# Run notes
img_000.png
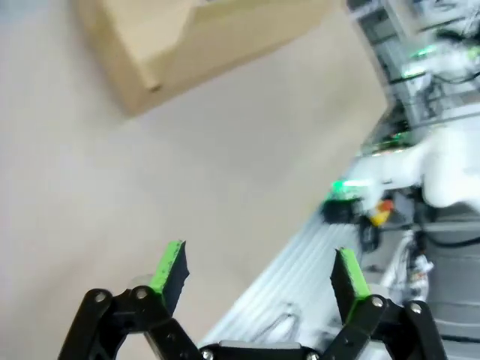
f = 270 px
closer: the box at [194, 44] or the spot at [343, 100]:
The box at [194, 44]
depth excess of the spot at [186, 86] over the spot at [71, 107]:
62 millimetres
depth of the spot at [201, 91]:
433 millimetres
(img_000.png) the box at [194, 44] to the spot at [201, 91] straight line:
183 millimetres
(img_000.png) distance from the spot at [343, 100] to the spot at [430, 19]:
2034 millimetres
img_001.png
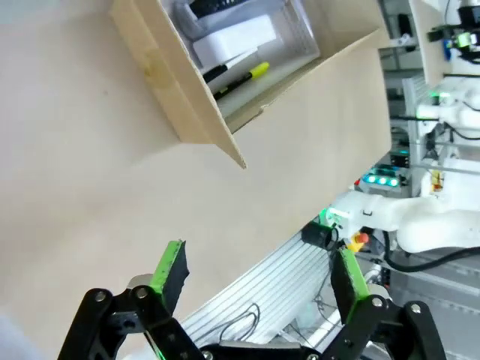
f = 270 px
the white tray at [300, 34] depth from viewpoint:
542 millimetres
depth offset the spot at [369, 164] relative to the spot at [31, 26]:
566 millimetres
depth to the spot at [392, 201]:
784 millimetres
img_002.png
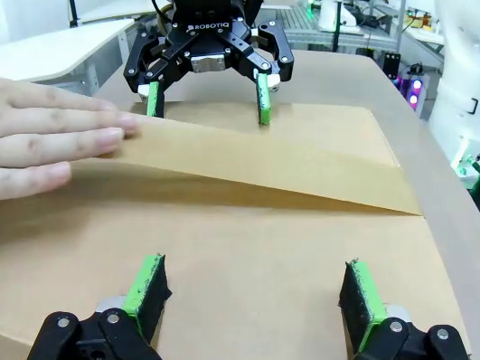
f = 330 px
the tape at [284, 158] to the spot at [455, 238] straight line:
241 millimetres
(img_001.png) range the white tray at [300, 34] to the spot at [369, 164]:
492 millimetres
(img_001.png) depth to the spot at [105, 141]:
372 millimetres
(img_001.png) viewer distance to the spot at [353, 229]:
922 millimetres
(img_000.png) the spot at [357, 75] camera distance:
736 millimetres
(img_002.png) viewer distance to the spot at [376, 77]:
629 millimetres
